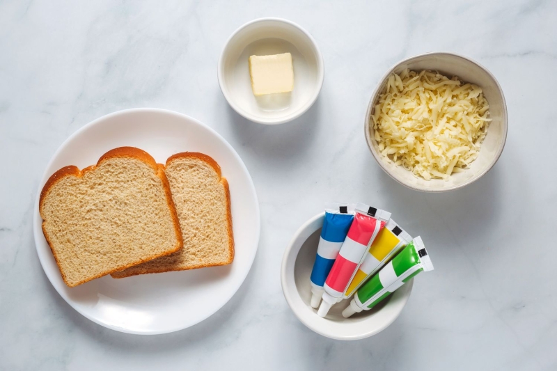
> Does a 20 cm opening suffice to grasp the slice of bread at (108, 215) across its width?
A. Yes B. No
A
> Does a 40 cm opening suffice to grasp the white plate across its width?
A. Yes B. No
A
> Does a 4 cm opening suffice to grasp the shredded cheese across its width?
A. No B. Yes
A
> Does a 20 cm opening suffice to grasp the white bowl at (493, 128) across its width?
A. Yes B. No
A
